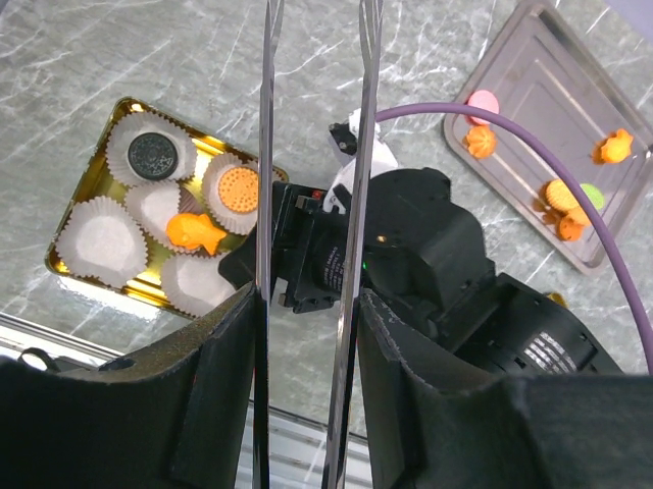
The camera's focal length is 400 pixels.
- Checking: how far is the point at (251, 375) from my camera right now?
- The camera sees the point at (251, 375) at a depth of 130 millimeters.
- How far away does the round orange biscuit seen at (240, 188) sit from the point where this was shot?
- The round orange biscuit seen at (240, 188) sits 419 millimeters from the camera.
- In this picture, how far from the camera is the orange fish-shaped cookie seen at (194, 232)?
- The estimated depth of the orange fish-shaped cookie seen at (194, 232) from the camera is 390 millimeters.
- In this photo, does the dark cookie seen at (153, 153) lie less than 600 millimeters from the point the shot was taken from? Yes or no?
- Yes
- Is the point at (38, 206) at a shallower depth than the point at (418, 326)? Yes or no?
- No
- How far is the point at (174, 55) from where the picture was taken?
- The point at (174, 55) is at a depth of 410 millimeters.
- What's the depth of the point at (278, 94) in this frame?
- Along the camera's viewing axis, the point at (278, 94) is 444 millimeters out.
